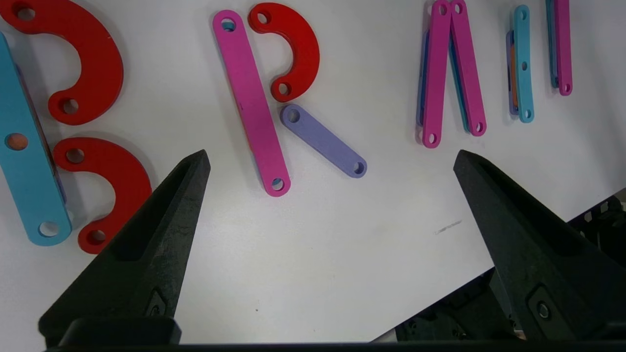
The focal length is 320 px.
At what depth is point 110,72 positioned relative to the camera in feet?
0.605

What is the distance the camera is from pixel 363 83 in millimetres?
264

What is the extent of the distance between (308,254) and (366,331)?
0.335ft

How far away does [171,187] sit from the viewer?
0.318 ft

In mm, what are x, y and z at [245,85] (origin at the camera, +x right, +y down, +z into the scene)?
(-44, -60, 214)

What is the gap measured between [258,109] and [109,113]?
0.304 feet

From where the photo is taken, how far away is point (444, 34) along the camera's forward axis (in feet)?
0.917

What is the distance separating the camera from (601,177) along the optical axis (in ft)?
1.416

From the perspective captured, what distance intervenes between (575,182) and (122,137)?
512 mm

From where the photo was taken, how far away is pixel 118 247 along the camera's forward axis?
0.076 metres

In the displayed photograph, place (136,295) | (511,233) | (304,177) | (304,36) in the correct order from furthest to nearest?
1. (304,177)
2. (304,36)
3. (511,233)
4. (136,295)

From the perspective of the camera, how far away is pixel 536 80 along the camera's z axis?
13.99 inches

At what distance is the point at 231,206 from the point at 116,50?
4.77 inches

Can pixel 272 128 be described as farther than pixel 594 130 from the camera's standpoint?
No

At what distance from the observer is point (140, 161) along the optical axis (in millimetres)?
199

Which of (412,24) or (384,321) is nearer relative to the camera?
(412,24)

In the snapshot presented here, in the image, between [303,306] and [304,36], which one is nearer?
[304,36]

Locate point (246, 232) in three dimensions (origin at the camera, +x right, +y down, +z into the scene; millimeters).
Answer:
(-48, 45, 238)

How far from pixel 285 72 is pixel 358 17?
0.261 ft

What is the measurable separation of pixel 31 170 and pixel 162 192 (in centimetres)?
13.5

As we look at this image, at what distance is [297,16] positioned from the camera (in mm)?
226

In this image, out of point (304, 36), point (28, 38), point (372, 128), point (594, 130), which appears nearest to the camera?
point (28, 38)

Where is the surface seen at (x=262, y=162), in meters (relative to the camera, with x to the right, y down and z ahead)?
(-0.034, -0.008, 0.225)
